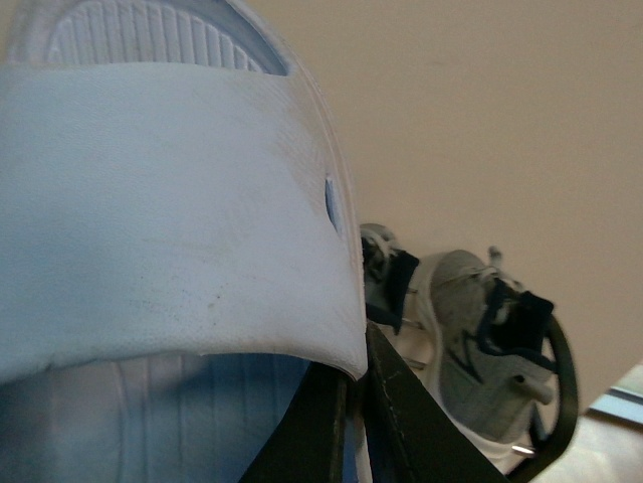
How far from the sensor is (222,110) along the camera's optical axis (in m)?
0.083

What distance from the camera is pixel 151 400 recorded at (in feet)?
0.413

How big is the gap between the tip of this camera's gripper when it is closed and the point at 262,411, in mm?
43

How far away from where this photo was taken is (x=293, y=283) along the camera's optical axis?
7.3 cm

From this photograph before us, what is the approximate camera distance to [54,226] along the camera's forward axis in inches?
2.56

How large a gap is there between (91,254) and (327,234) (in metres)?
0.044

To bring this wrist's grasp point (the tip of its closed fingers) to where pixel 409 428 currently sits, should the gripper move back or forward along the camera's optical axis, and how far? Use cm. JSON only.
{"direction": "back", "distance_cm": 3.5}

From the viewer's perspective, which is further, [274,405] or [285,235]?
[274,405]

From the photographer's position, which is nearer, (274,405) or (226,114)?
(226,114)

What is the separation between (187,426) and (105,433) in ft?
0.082

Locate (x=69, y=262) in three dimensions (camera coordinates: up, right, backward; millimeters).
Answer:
(-2, -40, -63)

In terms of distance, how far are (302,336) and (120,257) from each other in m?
0.033

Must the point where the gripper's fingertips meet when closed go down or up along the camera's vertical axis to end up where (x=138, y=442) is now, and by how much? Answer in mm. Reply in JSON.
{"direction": "down", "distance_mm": 38}

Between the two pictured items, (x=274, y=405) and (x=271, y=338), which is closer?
(x=271, y=338)

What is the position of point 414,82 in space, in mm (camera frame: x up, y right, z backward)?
(163, 92, -395)

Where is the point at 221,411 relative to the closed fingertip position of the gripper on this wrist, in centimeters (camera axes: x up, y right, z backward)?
(-2.8, -3.9, -2.2)

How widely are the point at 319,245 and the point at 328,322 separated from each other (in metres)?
0.016

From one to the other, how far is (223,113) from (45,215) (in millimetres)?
38

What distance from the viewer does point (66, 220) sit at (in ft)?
0.215

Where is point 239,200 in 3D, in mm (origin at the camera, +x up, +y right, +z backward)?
(8, -15, -74)

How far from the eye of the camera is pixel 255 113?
87mm

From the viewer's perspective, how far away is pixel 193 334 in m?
0.060

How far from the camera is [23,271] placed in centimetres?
6.3

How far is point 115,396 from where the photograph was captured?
125mm

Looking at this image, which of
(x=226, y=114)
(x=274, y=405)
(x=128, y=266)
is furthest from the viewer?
(x=274, y=405)

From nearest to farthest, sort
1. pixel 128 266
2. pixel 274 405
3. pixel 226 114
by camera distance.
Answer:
pixel 128 266 < pixel 226 114 < pixel 274 405

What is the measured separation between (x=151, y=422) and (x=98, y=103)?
3.78 inches
